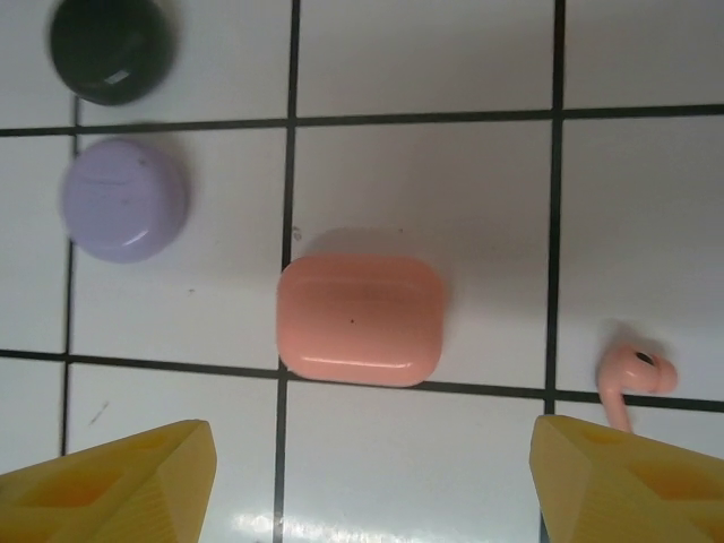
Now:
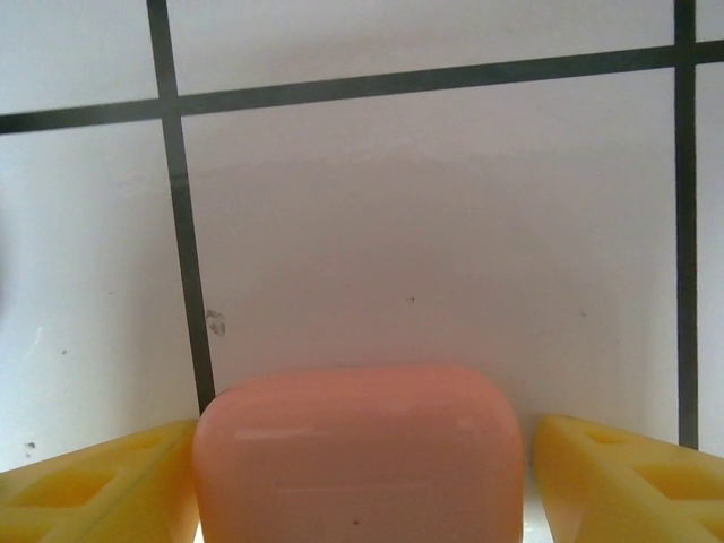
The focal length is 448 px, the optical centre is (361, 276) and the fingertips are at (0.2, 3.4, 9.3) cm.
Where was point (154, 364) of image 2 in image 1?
[261, 252]
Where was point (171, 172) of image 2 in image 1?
[287, 154]
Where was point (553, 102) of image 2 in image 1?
[486, 133]
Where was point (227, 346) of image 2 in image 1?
[301, 246]
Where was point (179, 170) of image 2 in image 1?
[291, 153]
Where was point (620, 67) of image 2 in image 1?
[522, 118]
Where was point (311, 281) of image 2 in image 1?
[349, 215]
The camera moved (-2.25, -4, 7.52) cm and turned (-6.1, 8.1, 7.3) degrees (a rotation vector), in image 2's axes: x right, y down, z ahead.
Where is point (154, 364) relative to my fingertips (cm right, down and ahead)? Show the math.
Same point in image 1: (261, 252)
Lens distortion: small
With the camera's turn undone = (261, 252) rotated by (6.1, -8.1, -7.3) degrees = (185, 220)
Parallax in y = 220 − 364 = -144 px
Pixels from centre = 220 − 276 = -56 px
Depth = (focal length × move down − pixels from centre × move ahead) ÷ parallax = (448 × (-4) − (-56) × 7.52) ÷ (-144) = (-1792 − (-421.12)) ÷ (-144) = -1370.88 ÷ (-144) = 9.5 cm
Right of the camera = (x − centre x) × depth ÷ focal length = (154 − 361) × 9.5 ÷ 448 = -4.4 cm
Down from the camera = (y − centre y) × depth ÷ focal length = (364 − 276) × 9.5 ÷ 448 = 1.9 cm
Offset = (right, down, depth) − fingertips = (-4.4, 1.9, 9.5) − (0.2, 3.4, 9.3) = (-4.6, -1.5, 0.2) cm
Would closing now pinch that exact spot? maybe
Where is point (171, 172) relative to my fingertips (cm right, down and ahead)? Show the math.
Same point in image 1: (287, 154)
Lens distortion: small
With the camera's turn undone = (287, 154) rotated by (6.1, -8.1, -7.3) degrees = (197, 111)
Parallax in y = 111 − 172 = -61 px
Pixels from centre = 111 − 276 = -165 px
Depth = (focal length × move down − pixels from centre × move ahead) ÷ parallax = (448 × (-4) − (-165) × 7.52) ÷ (-61) = (-1792 − (-1240.8)) ÷ (-61) = -551.2 ÷ (-61) = 9.0 cm
Right of the camera = (x − centre x) × depth ÷ focal length = (171 − 361) × 9.0 ÷ 448 = -3.8 cm
Down from the camera = (y − centre y) × depth ÷ focal length = (172 − 276) × 9.0 ÷ 448 = -2.1 cm
Offset = (right, down, depth) − fingertips = (-3.8, -2.1, 9.0) − (0.2, 3.4, 9.3) = (-4.0, -5.5, -0.3) cm
Would closing now pinch that exact spot? no
